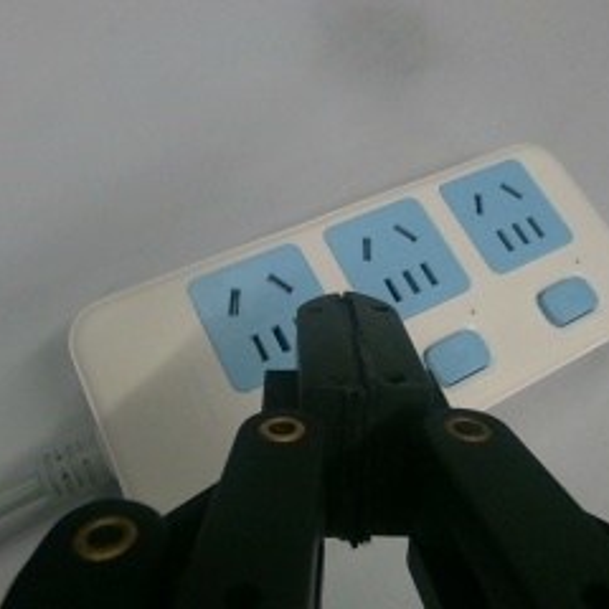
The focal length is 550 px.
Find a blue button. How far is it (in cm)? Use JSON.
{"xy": [458, 356], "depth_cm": 15.3}
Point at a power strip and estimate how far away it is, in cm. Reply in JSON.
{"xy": [483, 247], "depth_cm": 16.8}
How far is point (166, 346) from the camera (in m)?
0.142
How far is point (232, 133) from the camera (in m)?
0.210
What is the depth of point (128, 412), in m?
0.135
